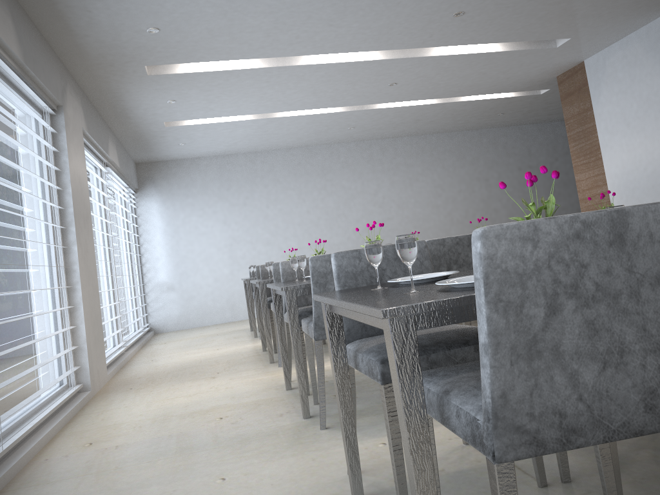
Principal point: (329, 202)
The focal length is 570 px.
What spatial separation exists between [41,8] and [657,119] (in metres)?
5.27

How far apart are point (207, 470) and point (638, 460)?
1.51m

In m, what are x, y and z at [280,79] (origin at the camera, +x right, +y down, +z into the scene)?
(-0.48, -1.19, 5.50)

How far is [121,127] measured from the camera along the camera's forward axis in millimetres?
6404

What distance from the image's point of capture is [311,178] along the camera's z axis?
8902 millimetres

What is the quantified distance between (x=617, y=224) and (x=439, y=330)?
3.13ft

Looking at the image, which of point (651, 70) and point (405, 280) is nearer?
point (405, 280)

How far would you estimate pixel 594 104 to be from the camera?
626 centimetres

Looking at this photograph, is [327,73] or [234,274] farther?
[234,274]

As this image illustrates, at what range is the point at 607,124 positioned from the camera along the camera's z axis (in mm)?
6097

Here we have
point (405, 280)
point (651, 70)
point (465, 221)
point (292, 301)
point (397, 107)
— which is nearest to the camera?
point (405, 280)

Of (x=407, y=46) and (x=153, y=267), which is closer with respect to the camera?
(x=407, y=46)

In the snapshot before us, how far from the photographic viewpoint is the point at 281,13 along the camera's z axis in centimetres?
405

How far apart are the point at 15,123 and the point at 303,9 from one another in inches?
80.5

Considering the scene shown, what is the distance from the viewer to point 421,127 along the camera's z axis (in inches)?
345

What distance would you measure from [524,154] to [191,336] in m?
6.18

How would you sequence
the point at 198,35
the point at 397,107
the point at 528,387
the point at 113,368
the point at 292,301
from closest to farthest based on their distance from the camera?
the point at 528,387 < the point at 292,301 < the point at 198,35 < the point at 113,368 < the point at 397,107

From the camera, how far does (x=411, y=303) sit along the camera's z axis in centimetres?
110

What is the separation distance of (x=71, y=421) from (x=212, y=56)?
2.87 metres

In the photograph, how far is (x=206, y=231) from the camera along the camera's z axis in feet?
27.9

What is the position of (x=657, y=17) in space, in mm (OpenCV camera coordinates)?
(3029, -1709, 5267)

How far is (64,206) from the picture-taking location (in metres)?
4.13

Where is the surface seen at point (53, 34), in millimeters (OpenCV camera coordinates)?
(-1881, -1145, 3880)
